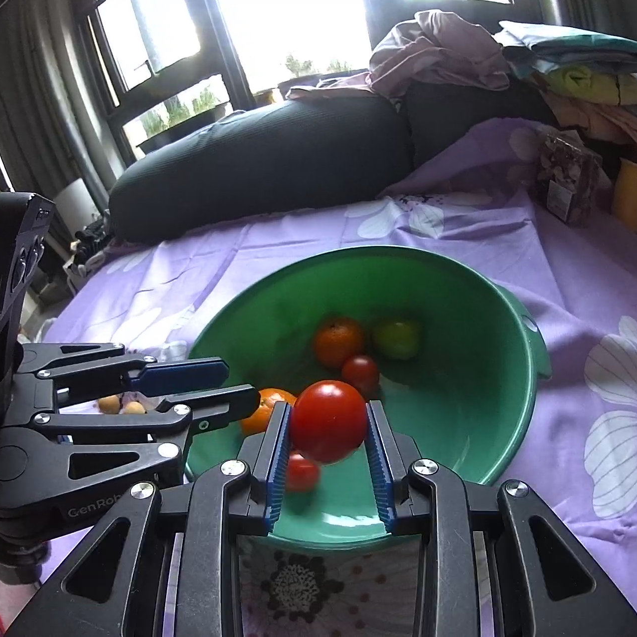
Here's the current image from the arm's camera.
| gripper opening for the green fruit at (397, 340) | 1.4in |
